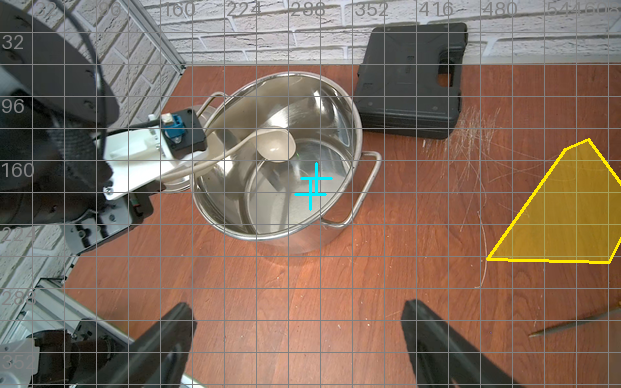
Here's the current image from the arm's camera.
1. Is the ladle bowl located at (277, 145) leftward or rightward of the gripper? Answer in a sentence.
To reach the ladle bowl located at (277, 145), the hand has to go left.
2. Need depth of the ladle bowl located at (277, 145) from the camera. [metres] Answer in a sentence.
In this image, the depth of the ladle bowl located at (277, 145) is roughly 0.462 m.
